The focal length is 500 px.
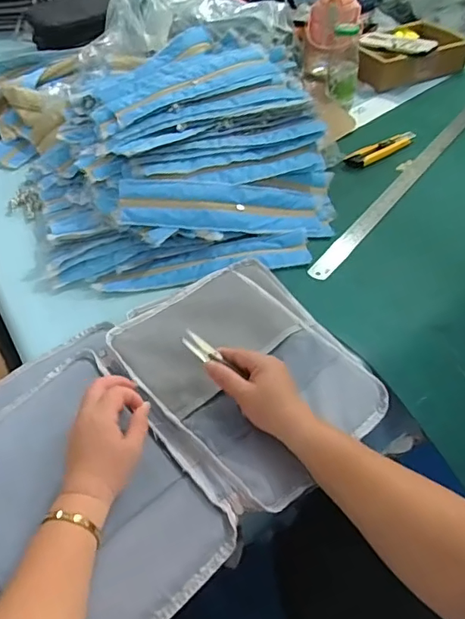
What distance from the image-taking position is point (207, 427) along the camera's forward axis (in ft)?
1.779

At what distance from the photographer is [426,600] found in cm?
43.5

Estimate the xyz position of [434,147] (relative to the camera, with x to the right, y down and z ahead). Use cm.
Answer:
(37.5, -30.3, 95.6)

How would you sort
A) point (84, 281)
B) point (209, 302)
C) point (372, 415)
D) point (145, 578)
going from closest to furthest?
point (145, 578), point (372, 415), point (209, 302), point (84, 281)

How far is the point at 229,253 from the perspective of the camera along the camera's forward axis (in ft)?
2.535

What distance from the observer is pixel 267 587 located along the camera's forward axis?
72.0 centimetres

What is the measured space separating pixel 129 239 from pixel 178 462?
0.369m

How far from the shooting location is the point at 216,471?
0.512m

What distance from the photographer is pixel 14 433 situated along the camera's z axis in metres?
0.553

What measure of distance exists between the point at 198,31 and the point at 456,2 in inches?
80.28

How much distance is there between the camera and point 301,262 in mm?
761

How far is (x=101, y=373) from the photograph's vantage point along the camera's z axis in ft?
1.916

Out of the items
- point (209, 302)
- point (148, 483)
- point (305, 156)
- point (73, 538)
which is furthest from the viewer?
point (305, 156)

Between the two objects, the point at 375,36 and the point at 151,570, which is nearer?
the point at 151,570

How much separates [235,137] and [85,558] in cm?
64.3

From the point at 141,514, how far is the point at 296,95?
728 millimetres

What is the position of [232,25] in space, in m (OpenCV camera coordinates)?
(-0.001, -0.566, 0.996)

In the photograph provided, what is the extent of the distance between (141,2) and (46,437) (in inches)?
34.46

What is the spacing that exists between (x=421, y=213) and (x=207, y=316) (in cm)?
78.7

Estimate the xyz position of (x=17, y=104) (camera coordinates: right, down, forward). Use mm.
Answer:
(-436, -418, 990)

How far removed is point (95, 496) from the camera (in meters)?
0.452

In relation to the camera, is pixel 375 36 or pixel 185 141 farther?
pixel 375 36
